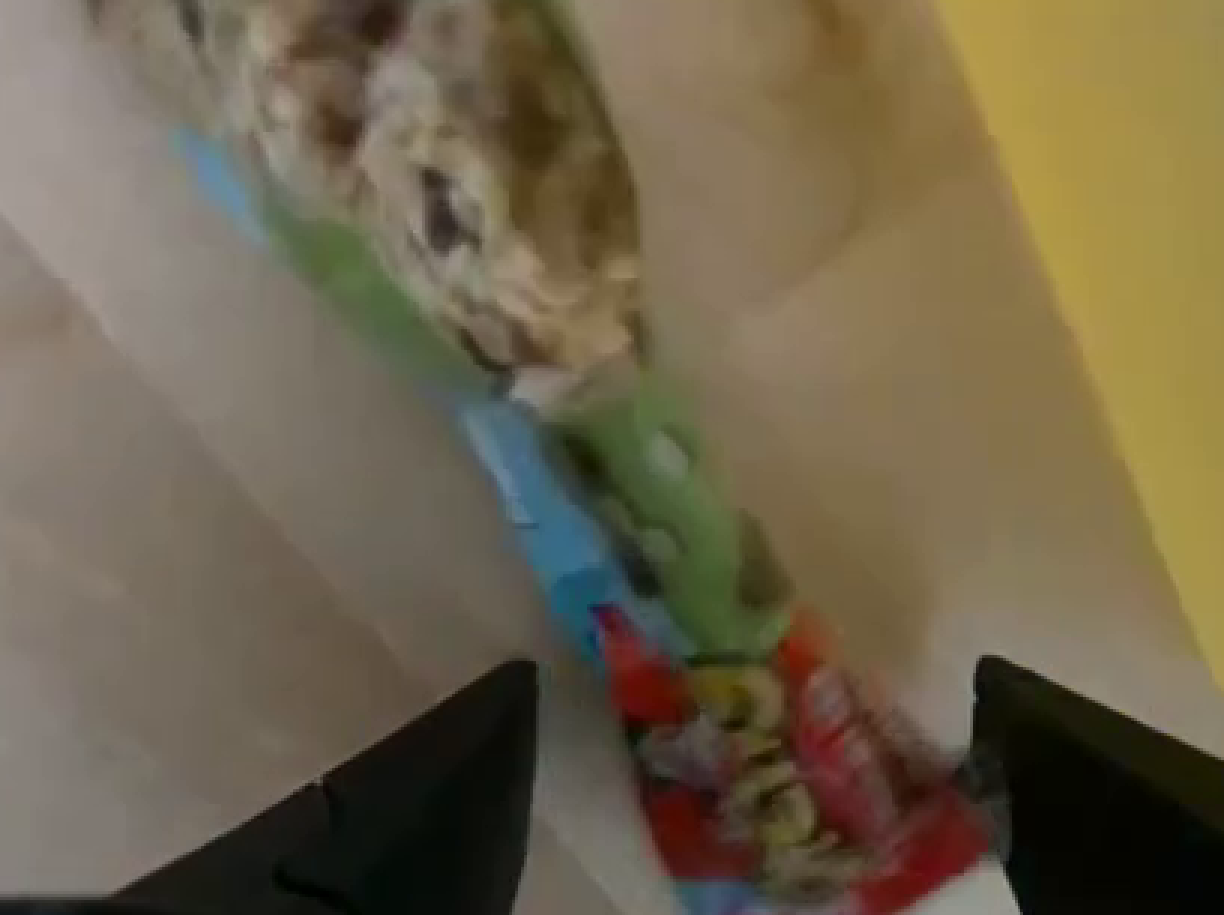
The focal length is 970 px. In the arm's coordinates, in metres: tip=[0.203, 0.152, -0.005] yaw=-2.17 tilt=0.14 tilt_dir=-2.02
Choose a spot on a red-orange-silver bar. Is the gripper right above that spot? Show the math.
Red-orange-silver bar: at (725, 752)
Spot straight below the gripper: (751, 697)
Error right in the image ≈ -0.004 m
Error up in the image ≈ -0.004 m
Image right, in the arm's axes = (cos(yaw), sin(yaw)) = (cos(-2.17), sin(-2.17)) = (-0.564, -0.826)
Image up, in the arm's axes = (-sin(yaw), cos(yaw)) = (0.826, -0.564)
Move = error right × image right + error up × image up = -0.004 × (-0.564, -0.826) + (-0.004) × (0.826, -0.564) = (-0.001, 0.006) m
Target = tip + move = (0.203, 0.152) + (-0.001, 0.006) = (0.202, 0.158) m
Length of the move = √((-0.001)² + 0.006²) = 0.006 m
Lined up (within 0.02 m)? 0.006 < 0.02, so yes
